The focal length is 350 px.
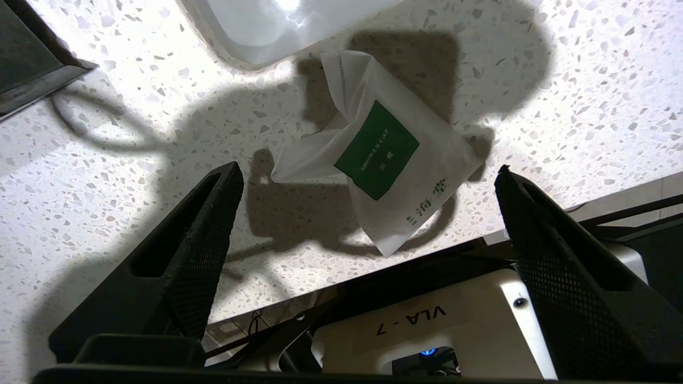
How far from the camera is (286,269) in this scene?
206mm

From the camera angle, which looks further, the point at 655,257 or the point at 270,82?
the point at 655,257

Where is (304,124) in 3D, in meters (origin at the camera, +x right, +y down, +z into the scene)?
(-0.017, -0.031, 0.156)

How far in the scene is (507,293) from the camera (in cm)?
27.6

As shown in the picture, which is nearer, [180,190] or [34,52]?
[34,52]

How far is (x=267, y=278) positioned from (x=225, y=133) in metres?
0.095

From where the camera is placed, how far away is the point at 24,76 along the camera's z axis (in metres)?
0.115

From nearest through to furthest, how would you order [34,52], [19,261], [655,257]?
[34,52] → [19,261] → [655,257]

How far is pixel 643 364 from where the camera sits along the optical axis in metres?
0.062

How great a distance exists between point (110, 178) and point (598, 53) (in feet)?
0.740

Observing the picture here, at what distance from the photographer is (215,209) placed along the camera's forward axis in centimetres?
10.2

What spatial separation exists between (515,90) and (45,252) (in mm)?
259

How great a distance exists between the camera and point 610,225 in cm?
28.2

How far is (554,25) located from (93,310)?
17.0 centimetres

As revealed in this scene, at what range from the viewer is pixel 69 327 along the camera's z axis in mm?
64

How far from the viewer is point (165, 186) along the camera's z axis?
173 millimetres

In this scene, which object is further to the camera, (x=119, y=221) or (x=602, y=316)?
(x=119, y=221)

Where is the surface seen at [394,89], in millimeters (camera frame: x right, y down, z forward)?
(20, -39, 131)

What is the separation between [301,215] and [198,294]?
97 mm

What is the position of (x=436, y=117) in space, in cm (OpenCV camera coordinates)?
(4.0, -3.2, 14.7)

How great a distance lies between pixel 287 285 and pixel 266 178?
0.077m

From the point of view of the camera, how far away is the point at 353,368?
0.275m

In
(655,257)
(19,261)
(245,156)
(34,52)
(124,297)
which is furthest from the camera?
(655,257)
